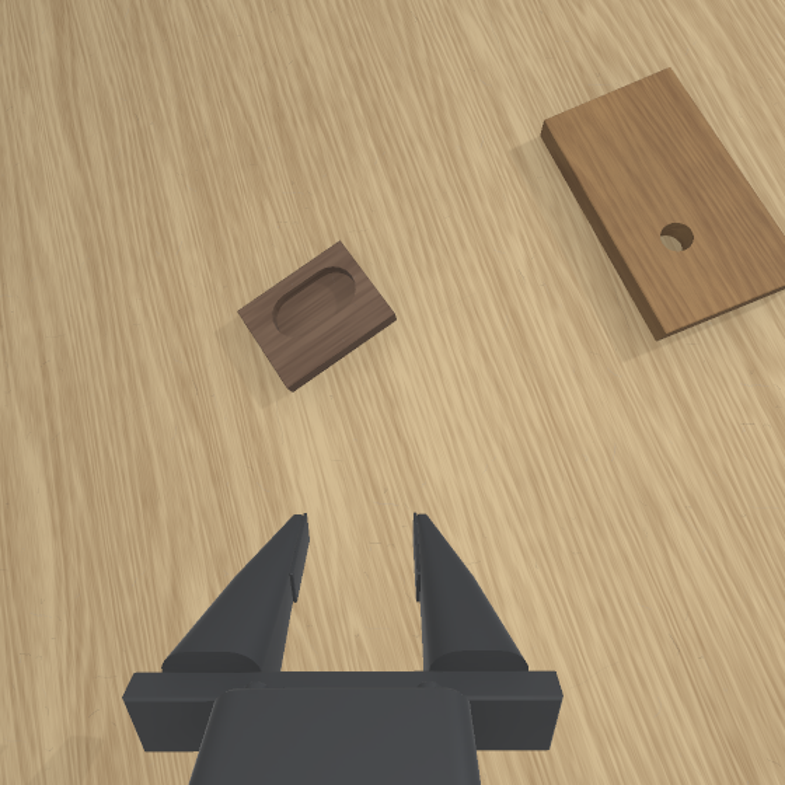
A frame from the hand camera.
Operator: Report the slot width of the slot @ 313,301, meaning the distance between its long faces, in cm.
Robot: 2.7
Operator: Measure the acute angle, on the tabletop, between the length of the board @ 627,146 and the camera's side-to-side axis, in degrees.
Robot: 69
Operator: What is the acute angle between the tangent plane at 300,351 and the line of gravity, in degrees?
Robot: 90
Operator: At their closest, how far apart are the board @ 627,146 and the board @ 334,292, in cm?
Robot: 11.6
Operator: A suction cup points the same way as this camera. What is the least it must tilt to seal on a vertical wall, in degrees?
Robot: 76
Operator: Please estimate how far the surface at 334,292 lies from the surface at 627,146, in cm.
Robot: 17.3
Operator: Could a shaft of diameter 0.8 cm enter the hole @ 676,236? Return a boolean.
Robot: true
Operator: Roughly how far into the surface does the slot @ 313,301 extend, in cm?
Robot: 0.7
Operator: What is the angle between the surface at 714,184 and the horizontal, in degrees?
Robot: 0
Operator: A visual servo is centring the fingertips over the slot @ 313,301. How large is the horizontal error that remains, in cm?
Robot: 12.0
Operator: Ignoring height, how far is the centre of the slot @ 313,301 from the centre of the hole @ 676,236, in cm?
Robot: 18.7
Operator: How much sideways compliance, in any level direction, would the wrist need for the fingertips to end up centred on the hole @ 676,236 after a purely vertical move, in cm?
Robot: 19.8
